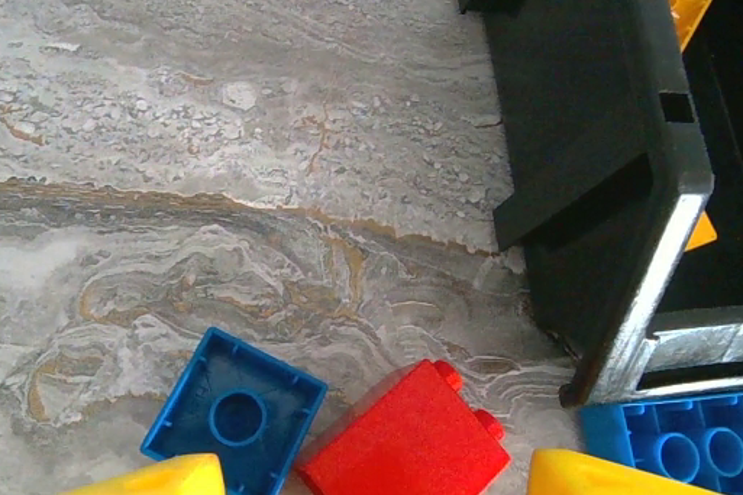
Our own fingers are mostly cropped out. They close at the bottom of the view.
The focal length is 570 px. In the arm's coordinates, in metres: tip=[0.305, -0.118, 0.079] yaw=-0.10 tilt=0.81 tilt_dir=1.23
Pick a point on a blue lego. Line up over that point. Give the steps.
Blue lego: pixel (235, 414)
Going straight down, the gripper lands at: (335, 479)
Gap right in the picture: about -0.022 m
Gap up in the picture: about 0.015 m
Picture right, in the arm's axes = (cos(yaw), sin(yaw)) = (cos(-0.10), sin(-0.10)) = (0.995, -0.100)
Picture up, in the arm's axes = (-sin(yaw), cos(yaw)) = (0.100, 0.995)
Move = gap right * picture right + gap up * picture up = -0.022 * (0.995, -0.100) + 0.015 * (0.100, 0.995) = (-0.020, 0.017) m
Target = tip + move = (0.305, -0.118) + (-0.020, 0.017) = (0.285, -0.101) m
Length of the move = sqrt((-0.020)^2 + 0.017^2) = 0.026 m
Lined up before the move (within 0.02 m)? 0.026 >= 0.02, so no
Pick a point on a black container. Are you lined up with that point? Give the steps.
Black container: pixel (590, 139)
Going straight down, the gripper lands at: (335, 479)
Gap right in the picture: about 0.056 m
Gap up in the picture: about 0.077 m
Picture right, in the arm's axes = (cos(yaw), sin(yaw)) = (cos(-0.10), sin(-0.10)) = (0.995, -0.100)
Picture up, in the arm's axes = (-sin(yaw), cos(yaw)) = (0.100, 0.995)
Move = gap right * picture right + gap up * picture up = 0.056 * (0.995, -0.100) + 0.077 * (0.100, 0.995) = (0.063, 0.071) m
Target = tip + move = (0.305, -0.118) + (0.063, 0.071) = (0.368, -0.047) m
Length of the move = sqrt(0.063^2 + 0.071^2) = 0.095 m
Lined up (within 0.02 m)? 0.095 >= 0.02, so no
